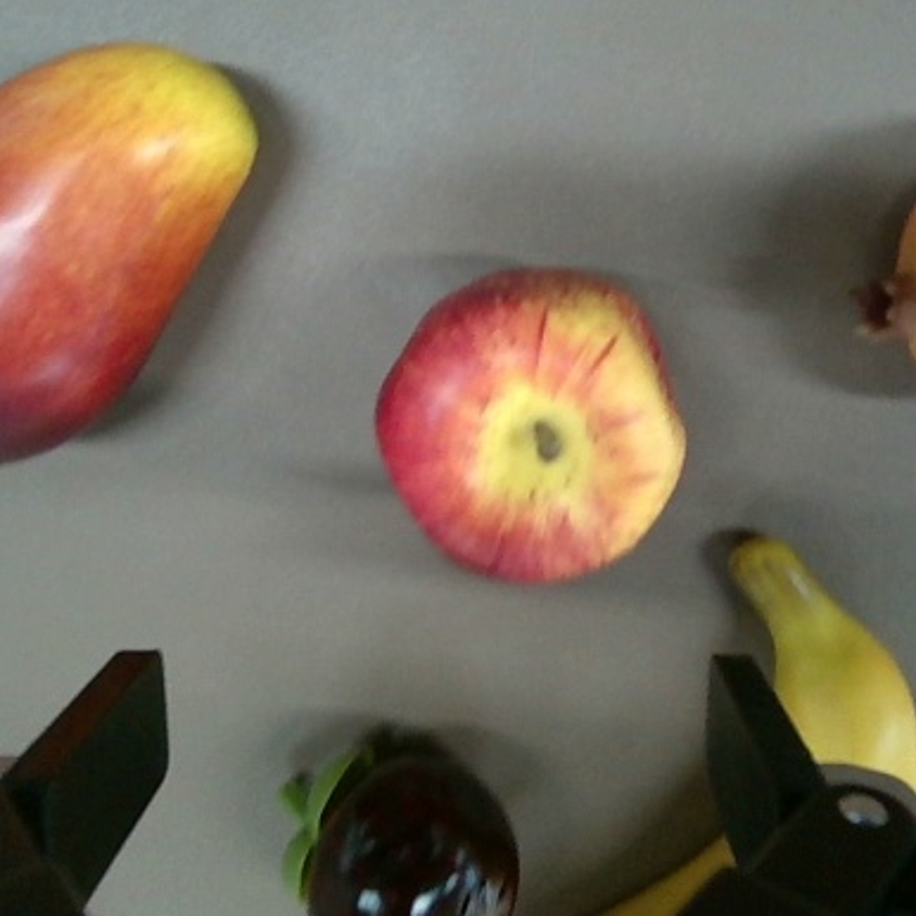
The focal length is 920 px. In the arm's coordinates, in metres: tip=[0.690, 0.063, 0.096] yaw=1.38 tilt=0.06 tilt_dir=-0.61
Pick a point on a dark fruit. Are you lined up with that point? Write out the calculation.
Dark fruit: at (406, 836)
Where the gripper would land: (467, 521)
Error right in the image ≈ -0.014 m
Error up in the image ≈ -0.070 m
Image right, in the arm's axes = (cos(yaw), sin(yaw)) = (cos(1.38), sin(1.38)) = (0.190, 0.982)
Image up, in the arm's axes = (-sin(yaw), cos(yaw)) = (-0.982, 0.190)
Move = error right × image right + error up × image up = -0.014 × (0.190, 0.982) + (-0.070) × (-0.982, 0.190) = (0.066, -0.027) m
Target = tip + move = (0.690, 0.063) + (0.066, -0.027) = (0.756, 0.036) m
Distance to move = √(0.066² + (-0.027)²) = 0.071 m
Lined up (within 0.02 m)? 0.071 ≥ 0.02, so no
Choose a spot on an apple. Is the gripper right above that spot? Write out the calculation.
Apple: at (535, 421)
Where the gripper would land: (467, 521)
Error right in the image ≈ 0.019 m
Error up in the image ≈ 0.043 m
Image right, in the arm's axes = (cos(yaw), sin(yaw)) = (cos(1.38), sin(1.38)) = (0.190, 0.982)
Image up, in the arm's axes = (-sin(yaw), cos(yaw)) = (-0.982, 0.190)
Move = error right × image right + error up × image up = 0.019 × (0.190, 0.982) + 0.043 × (-0.982, 0.190) = (-0.039, 0.027) m
Target = tip + move = (0.690, 0.063) + (-0.039, 0.027) = (0.651, 0.090) m
Distance to move = √((-0.039)² + 0.027²) = 0.047 m
Lined up (within 0.02 m)? 0.047 ≥ 0.02, so no
